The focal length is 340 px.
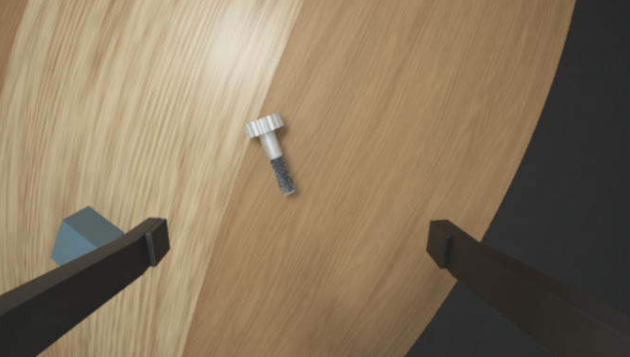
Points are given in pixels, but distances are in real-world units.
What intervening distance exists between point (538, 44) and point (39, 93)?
2.075ft

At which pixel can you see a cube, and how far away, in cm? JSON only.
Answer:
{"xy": [83, 235], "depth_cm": 29.9}

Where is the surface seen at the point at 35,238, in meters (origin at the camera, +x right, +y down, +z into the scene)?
(-0.385, 0.085, 0.352)

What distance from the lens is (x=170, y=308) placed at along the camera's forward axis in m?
0.382

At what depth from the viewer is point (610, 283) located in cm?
156.9

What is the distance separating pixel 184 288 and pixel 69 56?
315 mm

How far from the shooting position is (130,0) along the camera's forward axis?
30.5cm

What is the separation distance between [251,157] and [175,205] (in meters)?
0.103

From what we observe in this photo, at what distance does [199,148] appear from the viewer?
1.132 ft

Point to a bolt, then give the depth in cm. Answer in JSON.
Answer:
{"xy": [272, 148], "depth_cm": 32.4}

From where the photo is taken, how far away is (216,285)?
380mm

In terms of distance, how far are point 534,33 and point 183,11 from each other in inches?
16.61

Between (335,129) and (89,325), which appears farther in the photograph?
(89,325)

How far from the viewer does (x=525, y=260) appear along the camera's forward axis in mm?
1452

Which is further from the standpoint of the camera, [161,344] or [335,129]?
[161,344]

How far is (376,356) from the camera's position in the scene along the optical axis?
417 millimetres

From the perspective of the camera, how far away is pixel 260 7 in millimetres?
319

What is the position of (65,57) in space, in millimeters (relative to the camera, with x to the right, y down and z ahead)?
(-297, -143, 310)
